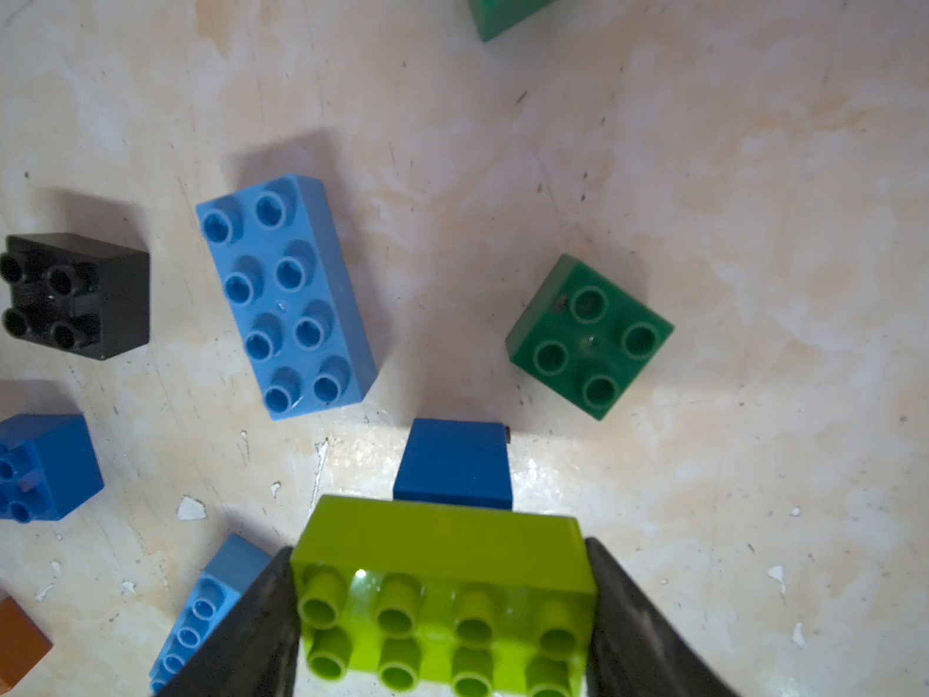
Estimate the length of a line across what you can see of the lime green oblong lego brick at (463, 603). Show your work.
Actual size ≈ 6.3 cm
Endpoints: (294, 585), (593, 617)
Size in pixels = √((593 − 294)² + (617 − 585)²) = 301 px
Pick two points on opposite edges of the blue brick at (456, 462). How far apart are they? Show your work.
Actual size ≈ 3.2 cm
Endpoints: (402, 457), (509, 467)
Size in pixels = √((509 − 402)² + (467 − 457)²) = 107 px
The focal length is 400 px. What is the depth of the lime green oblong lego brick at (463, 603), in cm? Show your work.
Depth = focal length × actual size ÷ size in pixels = 400 × 6.3 ÷ 301 = 8.4 cm
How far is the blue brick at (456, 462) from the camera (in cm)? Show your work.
Depth = focal length × actual size ÷ size in pixels = 400 × 3.2 ÷ 107 = 12.0 cm
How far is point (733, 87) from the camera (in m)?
0.11
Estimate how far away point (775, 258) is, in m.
0.12
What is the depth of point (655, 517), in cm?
14.2
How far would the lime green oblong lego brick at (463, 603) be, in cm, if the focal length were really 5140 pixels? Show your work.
Depth = focal length × actual size ÷ size in pixels = 5140 × 6.3 ÷ 301 = 107.6 cm
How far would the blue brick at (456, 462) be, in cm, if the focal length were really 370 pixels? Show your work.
Depth = focal length × actual size ÷ size in pixels = 370 × 3.2 ÷ 107 = 11.1 cm
